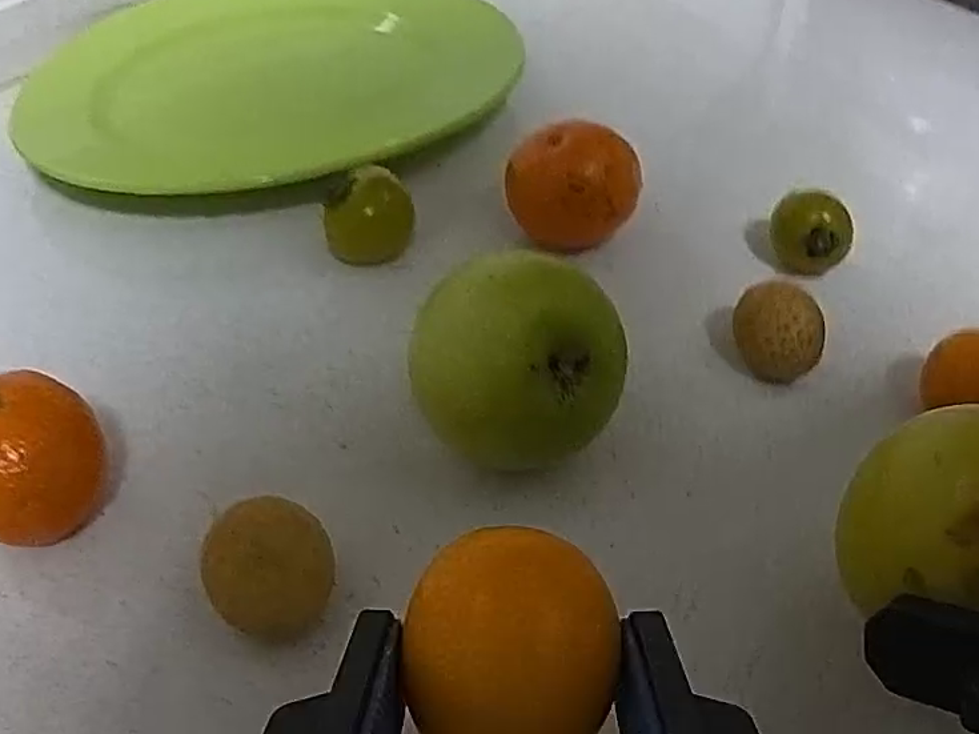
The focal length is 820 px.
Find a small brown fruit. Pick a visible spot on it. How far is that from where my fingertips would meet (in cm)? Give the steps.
Where the fingertips would meet: pixel (507, 639), depth ≈ 13.1 cm
Small brown fruit: pixel (267, 565), depth ≈ 15.0 cm
Forward = object depth - fingertip depth = 15.0 - 13.1 = 1.9 cm
Right of the fingertips ≈ -4.6 cm
Down from the fingertips ≈ -0.8 cm
Distance = √(forward² + right² + down²) = √(1.9² + (-4.6)² + (-0.8)²) = 5.0 cm
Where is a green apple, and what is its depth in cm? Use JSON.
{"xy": [520, 360], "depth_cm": 16.7}
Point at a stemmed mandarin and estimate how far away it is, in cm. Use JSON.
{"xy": [23, 456], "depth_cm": 15.3}
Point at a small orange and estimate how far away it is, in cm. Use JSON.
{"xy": [975, 369], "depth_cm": 19.7}
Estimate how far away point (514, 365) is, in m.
0.17
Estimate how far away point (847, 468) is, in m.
0.20
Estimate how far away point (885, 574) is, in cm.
13.0
